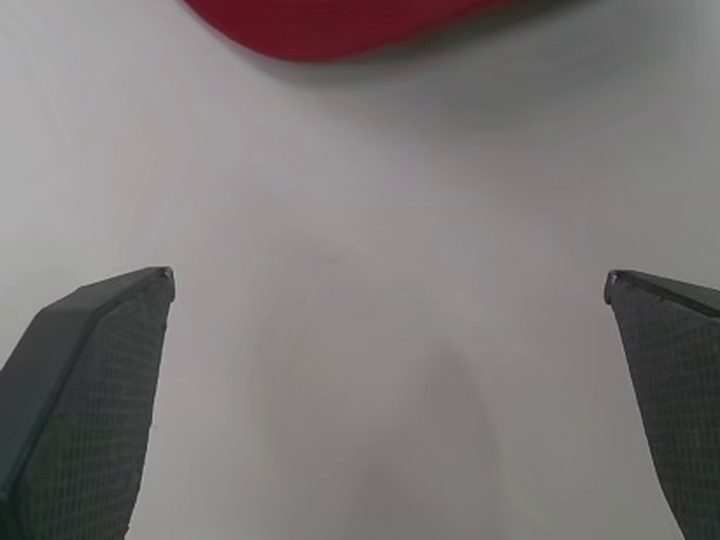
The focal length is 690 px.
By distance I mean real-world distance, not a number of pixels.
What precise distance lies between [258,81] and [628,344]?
116mm

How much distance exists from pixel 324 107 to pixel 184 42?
0.153ft

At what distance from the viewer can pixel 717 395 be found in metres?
0.078

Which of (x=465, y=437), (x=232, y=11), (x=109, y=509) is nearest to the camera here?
(x=109, y=509)

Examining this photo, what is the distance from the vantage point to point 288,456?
12.7 centimetres

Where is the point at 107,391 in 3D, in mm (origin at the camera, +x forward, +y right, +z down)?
(75, -28, 13)

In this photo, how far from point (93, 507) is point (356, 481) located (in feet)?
0.210

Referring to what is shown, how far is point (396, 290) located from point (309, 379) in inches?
1.04

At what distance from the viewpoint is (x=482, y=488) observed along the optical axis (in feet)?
0.414

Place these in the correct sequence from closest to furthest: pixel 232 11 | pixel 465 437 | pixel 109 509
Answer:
pixel 109 509, pixel 465 437, pixel 232 11

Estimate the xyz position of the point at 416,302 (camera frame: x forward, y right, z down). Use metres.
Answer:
(0.144, 0.011, 0.007)

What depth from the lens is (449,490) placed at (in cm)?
12.6

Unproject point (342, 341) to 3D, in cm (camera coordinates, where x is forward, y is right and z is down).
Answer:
(13.9, -0.4, 1.4)

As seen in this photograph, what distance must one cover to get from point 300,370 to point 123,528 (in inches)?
2.36

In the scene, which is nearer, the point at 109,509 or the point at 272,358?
the point at 109,509

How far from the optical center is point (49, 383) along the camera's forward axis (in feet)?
0.212

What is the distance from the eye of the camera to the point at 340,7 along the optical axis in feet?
0.565

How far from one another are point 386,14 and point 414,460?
0.354 feet

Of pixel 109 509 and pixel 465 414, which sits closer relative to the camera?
pixel 109 509

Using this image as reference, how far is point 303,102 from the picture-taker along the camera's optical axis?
0.172 meters

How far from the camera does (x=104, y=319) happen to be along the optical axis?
0.075 metres

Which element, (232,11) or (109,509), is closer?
(109,509)

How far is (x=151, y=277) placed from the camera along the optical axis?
95 mm
